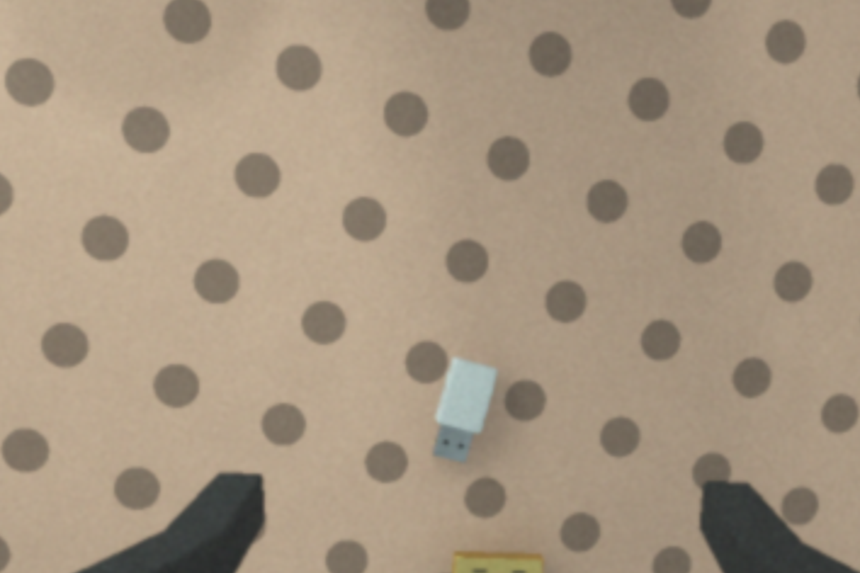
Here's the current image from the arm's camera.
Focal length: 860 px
The lateral offset of the USB stick from the gripper fingertips is 7mm to the left.
The forward distance from the fingertips along the gripper's pointing direction to the USB stick is 124mm.
The horizontal offset in the image from the tool tip to the spot at (800, 399) is 119mm to the right.
Horizontally, the spot at (47, 222) is offset from the gripper to the left.
From where the picture was taken, the spot at (800, 399) is about 325mm away.
